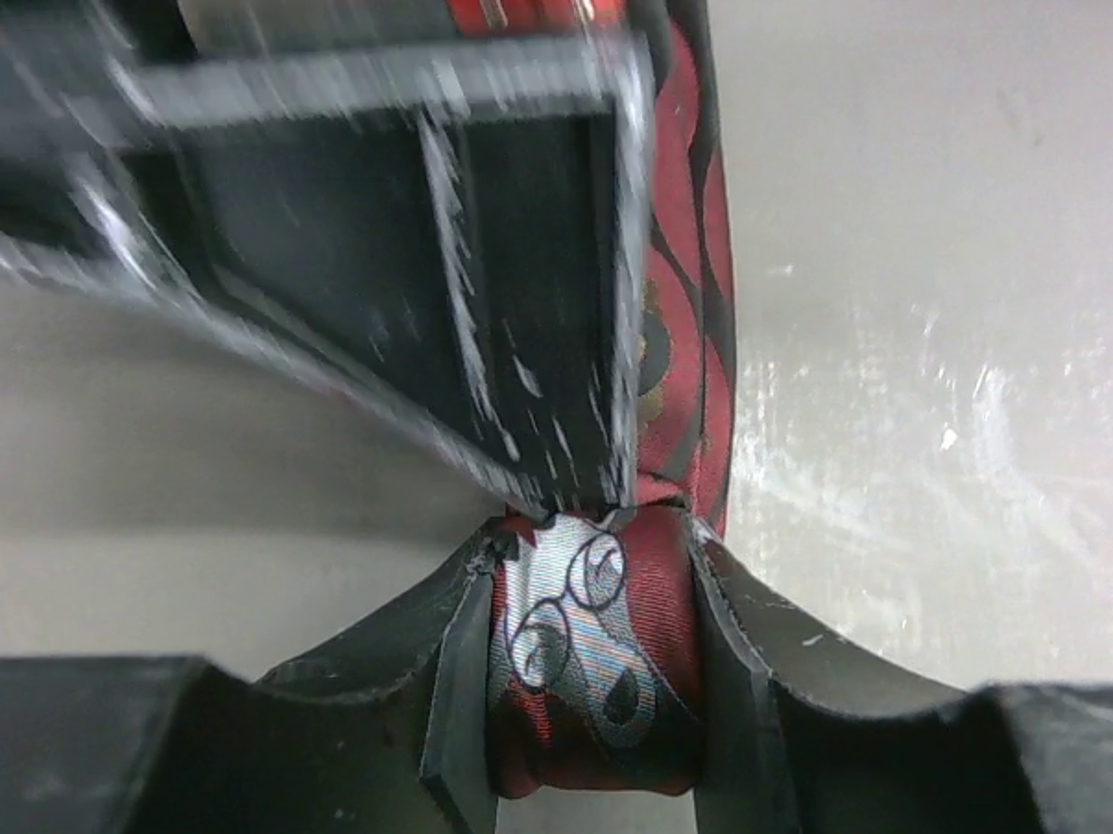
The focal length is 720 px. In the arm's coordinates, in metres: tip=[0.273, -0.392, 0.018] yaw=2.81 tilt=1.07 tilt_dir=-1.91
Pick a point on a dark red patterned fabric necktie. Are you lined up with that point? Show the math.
Dark red patterned fabric necktie: pixel (600, 683)
Where the gripper would land, going straight down: (595, 536)
Error right in the image ≈ 0.000 m
Error up in the image ≈ -0.024 m
Image right, in the arm's axes = (cos(yaw), sin(yaw)) = (cos(2.81), sin(2.81)) = (-0.946, 0.326)
Image up, in the arm's axes = (-sin(yaw), cos(yaw)) = (-0.326, -0.946)
Move = error right * image right + error up * image up = 0.000 * (-0.946, 0.326) + (-0.024) * (-0.326, -0.946) = (0.008, 0.023) m
Target = tip + move = (0.273, -0.392) + (0.008, 0.023) = (0.281, -0.369) m
Distance to move = sqrt(0.008^2 + 0.023^2) = 0.024 m
Lined up (within 0.02 m)? 0.024 >= 0.02, so no
